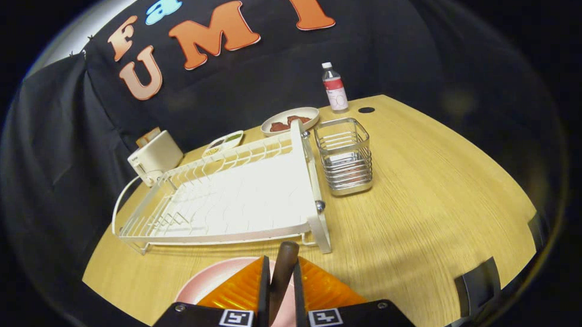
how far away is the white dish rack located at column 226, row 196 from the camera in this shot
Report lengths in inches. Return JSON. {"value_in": 14.6}
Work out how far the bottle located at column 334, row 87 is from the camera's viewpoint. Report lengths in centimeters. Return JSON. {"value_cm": 52.5}
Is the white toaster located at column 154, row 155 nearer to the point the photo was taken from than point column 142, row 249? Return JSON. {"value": false}
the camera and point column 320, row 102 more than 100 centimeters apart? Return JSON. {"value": false}
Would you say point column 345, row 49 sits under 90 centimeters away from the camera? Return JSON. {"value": true}
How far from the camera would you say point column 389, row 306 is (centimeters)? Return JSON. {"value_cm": 5.7}
